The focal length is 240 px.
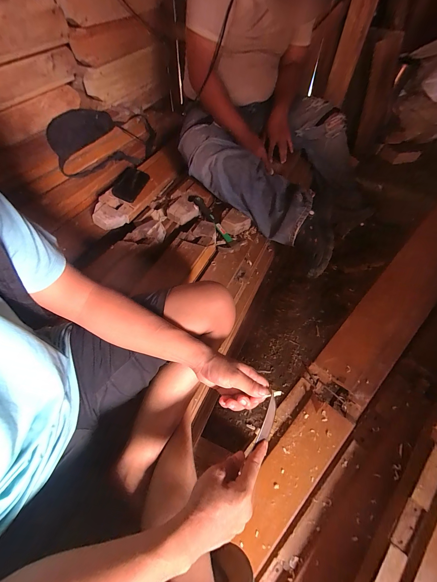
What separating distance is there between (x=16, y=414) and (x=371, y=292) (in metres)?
0.723

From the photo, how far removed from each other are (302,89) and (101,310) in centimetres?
124.3

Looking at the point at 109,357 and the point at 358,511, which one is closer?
the point at 109,357

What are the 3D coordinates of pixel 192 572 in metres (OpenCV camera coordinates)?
(-0.035, 0.382, 0.321)

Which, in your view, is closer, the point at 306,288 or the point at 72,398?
the point at 72,398

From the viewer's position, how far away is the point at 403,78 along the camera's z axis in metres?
1.789

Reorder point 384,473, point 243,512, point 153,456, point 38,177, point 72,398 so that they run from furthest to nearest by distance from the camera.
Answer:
point 38,177 > point 384,473 > point 153,456 > point 72,398 > point 243,512

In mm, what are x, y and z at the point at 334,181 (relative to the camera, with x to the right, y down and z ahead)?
(557, -527, 1141)

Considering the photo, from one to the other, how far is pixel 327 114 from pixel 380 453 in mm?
1210

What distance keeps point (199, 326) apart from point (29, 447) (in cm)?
27.8

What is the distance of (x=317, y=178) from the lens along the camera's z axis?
3.801ft

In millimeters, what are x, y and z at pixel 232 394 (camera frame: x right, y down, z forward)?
(24, 177, 405)

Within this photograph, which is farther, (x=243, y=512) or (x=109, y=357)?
(x=109, y=357)

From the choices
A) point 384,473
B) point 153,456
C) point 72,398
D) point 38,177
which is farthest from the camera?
point 38,177

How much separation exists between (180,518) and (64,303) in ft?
1.051

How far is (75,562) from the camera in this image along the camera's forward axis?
0.262 m

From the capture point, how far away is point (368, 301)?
1.939 ft

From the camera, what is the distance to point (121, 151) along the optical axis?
103.1 centimetres

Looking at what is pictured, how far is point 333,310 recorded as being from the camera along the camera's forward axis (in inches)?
40.91

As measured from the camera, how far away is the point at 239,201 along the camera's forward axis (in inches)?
31.58

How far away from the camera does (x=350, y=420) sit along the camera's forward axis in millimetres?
491

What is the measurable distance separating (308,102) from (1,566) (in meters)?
1.516

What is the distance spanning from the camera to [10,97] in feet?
2.747
